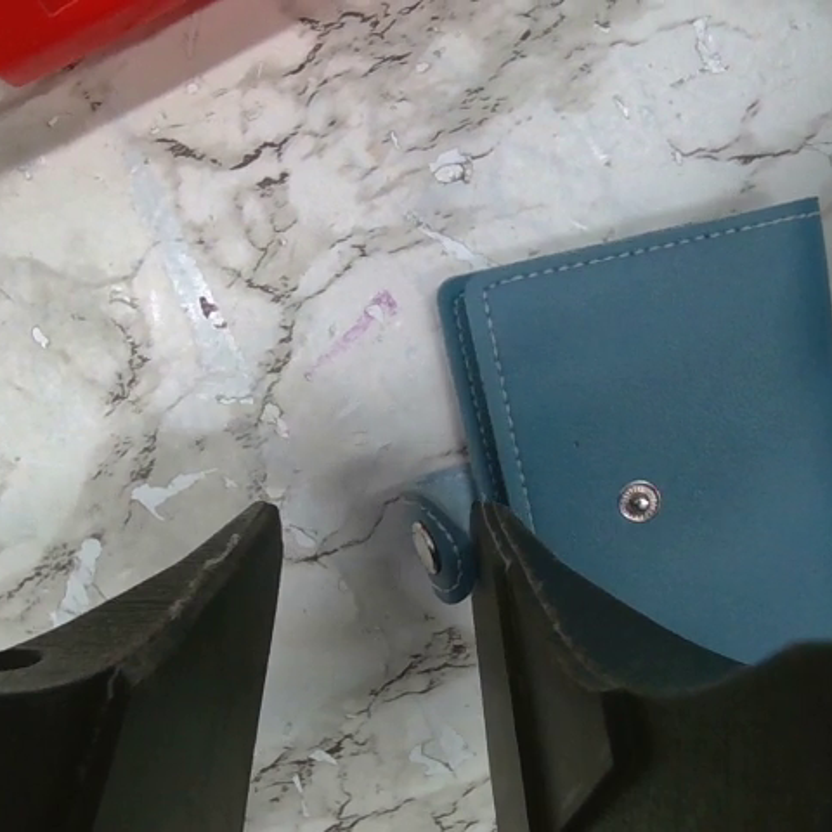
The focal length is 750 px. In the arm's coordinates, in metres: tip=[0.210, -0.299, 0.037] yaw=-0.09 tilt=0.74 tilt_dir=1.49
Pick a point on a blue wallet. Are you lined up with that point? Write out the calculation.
Blue wallet: at (643, 345)
Spot straight below the gripper: (382, 492)
Offset right in the image ≈ 0.054 m
Offset up in the image ≈ 0.034 m
Image right, in the arm's axes = (cos(yaw), sin(yaw)) = (cos(-0.09), sin(-0.09)) = (0.996, -0.090)
Image up, in the arm's axes = (-sin(yaw), cos(yaw)) = (0.090, 0.996)
Move = offset right × image right + offset up × image up = 0.054 × (0.996, -0.090) + 0.034 × (0.090, 0.996) = (0.057, 0.029) m
Goal = tip + move = (0.210, -0.299) + (0.057, 0.029) = (0.267, -0.270) m
Length of the move = √(0.057² + 0.029²) = 0.064 m
Lined up (within 0.02 m)? 0.064 ≥ 0.02, so no
